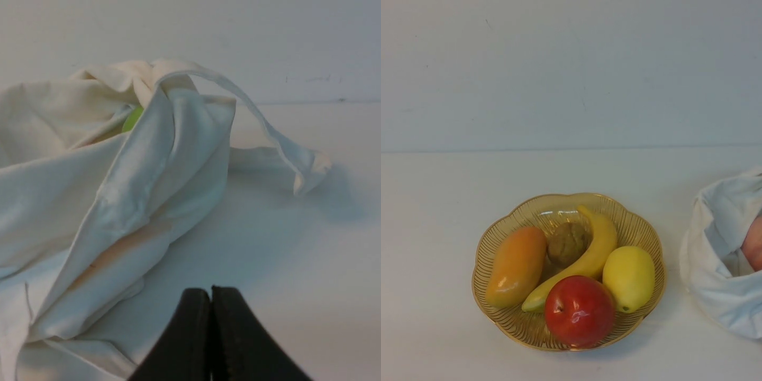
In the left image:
z offset the bag near (21,212) from the spot at (377,329) ... 16 cm.
closer to viewer the spot at (168,77) vs the spot at (308,245) ... The spot at (168,77).
camera-nearest of the spot at (356,190) and the spot at (9,307) ... The spot at (9,307).
